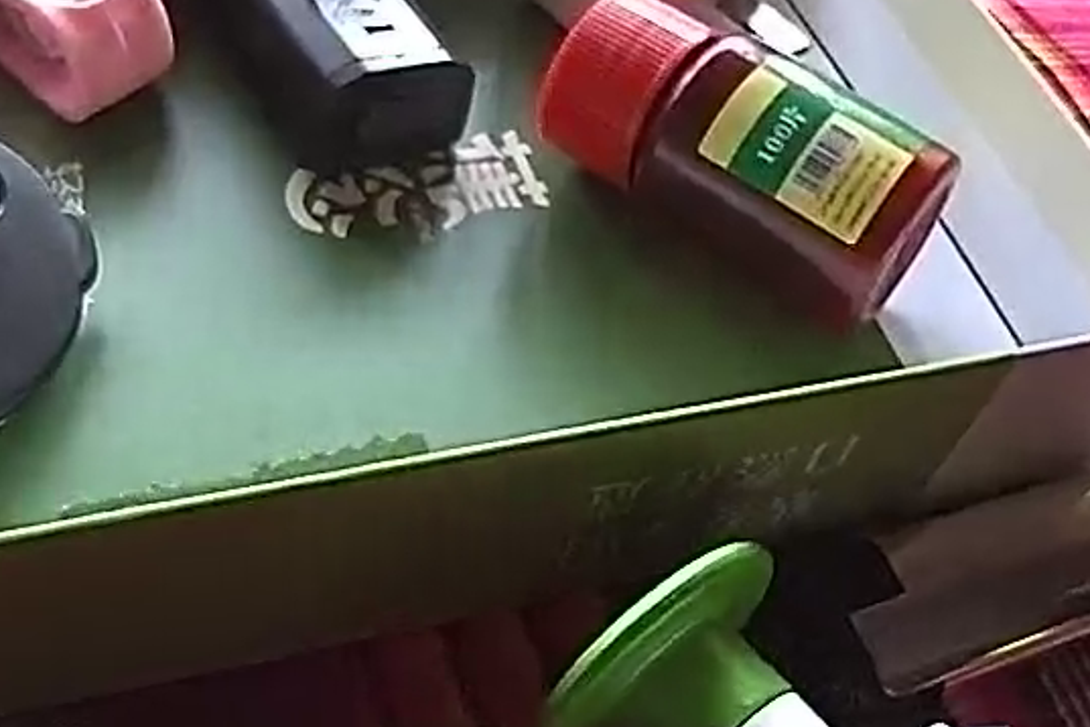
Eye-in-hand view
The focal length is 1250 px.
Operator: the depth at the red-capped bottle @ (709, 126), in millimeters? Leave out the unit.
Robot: 166
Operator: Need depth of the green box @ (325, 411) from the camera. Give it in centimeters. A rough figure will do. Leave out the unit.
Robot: 16
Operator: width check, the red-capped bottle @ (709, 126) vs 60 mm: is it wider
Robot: no
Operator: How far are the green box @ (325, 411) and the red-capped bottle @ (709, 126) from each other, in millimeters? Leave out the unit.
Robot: 63
